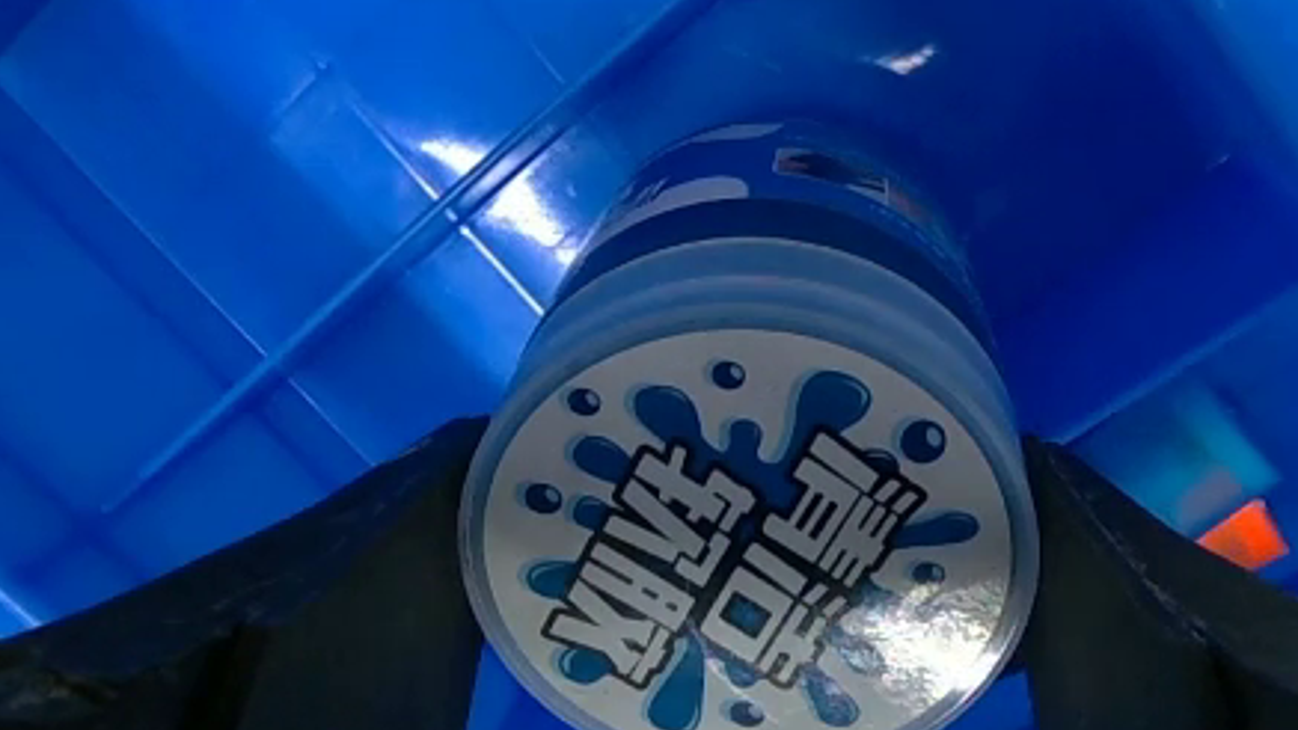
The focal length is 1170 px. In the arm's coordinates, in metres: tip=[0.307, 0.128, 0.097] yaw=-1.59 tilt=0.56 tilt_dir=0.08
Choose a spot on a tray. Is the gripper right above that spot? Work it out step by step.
Tray: at (298, 51)
Going straight down, the gripper lands at: (754, 458)
Offset right in the picture ≈ -0.095 m
Offset up in the picture ≈ 0.043 m
Picture right, in the arm's axes = (cos(yaw), sin(yaw)) = (cos(-1.59), sin(-1.59)) = (-0.019, -1.000)
Picture up, in the arm's axes = (-sin(yaw), cos(yaw)) = (1.000, -0.019)
Move = offset right · picture right + offset up · picture up = -0.095 · (-0.019, -1.000) + 0.043 · (1.000, -0.019) = (0.045, 0.094) m
Goal = tip + move = (0.307, 0.128) + (0.045, 0.094) = (0.352, 0.222) m
Distance to move = √(0.045² + 0.094²) = 0.104 m
Lined up (within 0.02 m)? 0.104 ≥ 0.02, so no
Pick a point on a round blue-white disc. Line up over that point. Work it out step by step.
Round blue-white disc: at (747, 562)
Going straight down, the gripper lands at: (754, 458)
Offset right in the picture ≈ 0.002 m
Offset up in the picture ≈ -0.001 m
Picture right, in the arm's axes = (cos(yaw), sin(yaw)) = (cos(-1.59), sin(-1.59)) = (-0.019, -1.000)
Picture up, in the arm's axes = (-sin(yaw), cos(yaw)) = (1.000, -0.019)
Move = offset right · picture right + offset up · picture up = 0.002 · (-0.019, -1.000) + (-0.001) · (1.000, -0.019) = (-0.001, -0.002) m
Goal = tip + move = (0.307, 0.128) + (-0.001, -0.002) = (0.306, 0.126) m
Distance to move = √((-0.001)² + (-0.002)²) = 0.002 m
Already lined up (within 0.02 m)? 0.002 < 0.02, so yes
